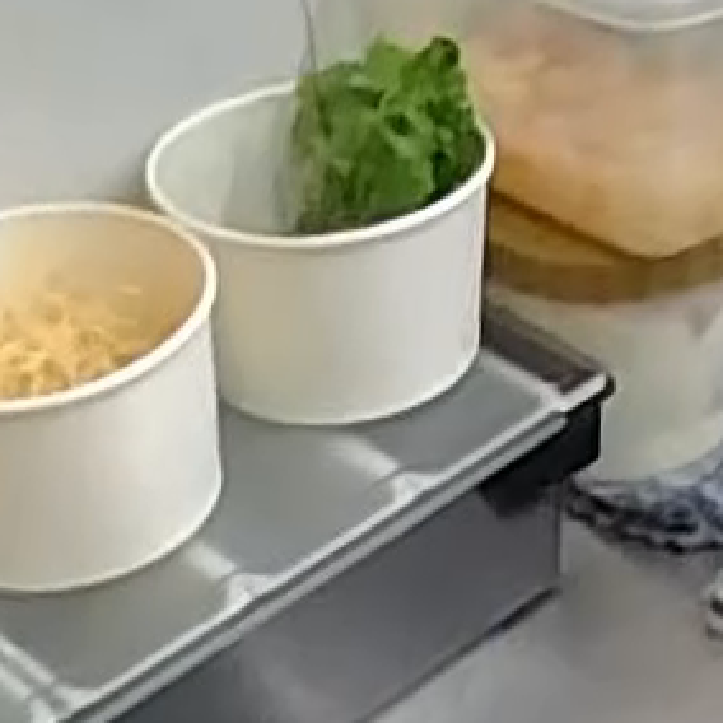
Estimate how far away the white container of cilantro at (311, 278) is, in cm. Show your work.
Edges: (330, 62), (330, 426)
Actual size: about 13.5 cm
Apparent size = 426 - 62 = 364 px
Focal length: about 1870 px
Distance = focal length * actual size / apparent size = 1870 * 13.5 / 364 = 69.4 cm
